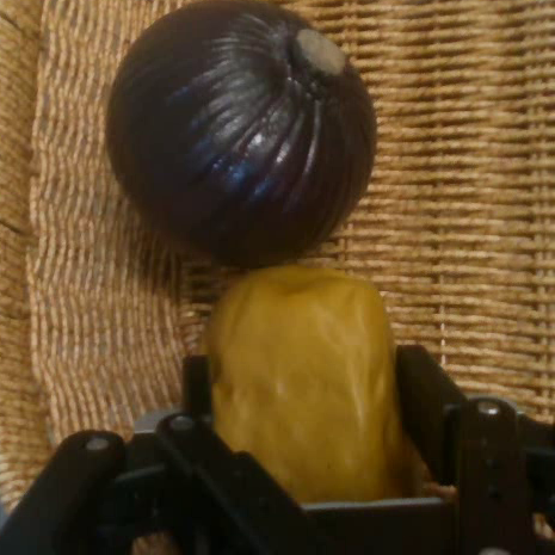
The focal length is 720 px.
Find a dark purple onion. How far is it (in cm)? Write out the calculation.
Location: (242, 125)
Endpoints: (184, 245), (298, 16)
Span in pixels = sqrt((298 - 184)^2 + (245 - 16)^2) = 256 px
True span ≈ 6.5 cm
Distance = focal length * true span / span in pixels = 720 * 6.5 / 256 = 18.3 cm
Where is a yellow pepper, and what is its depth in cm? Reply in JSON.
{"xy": [306, 388], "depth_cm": 16.4}
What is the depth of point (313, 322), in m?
0.169
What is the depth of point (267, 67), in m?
0.173
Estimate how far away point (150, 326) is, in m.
0.227
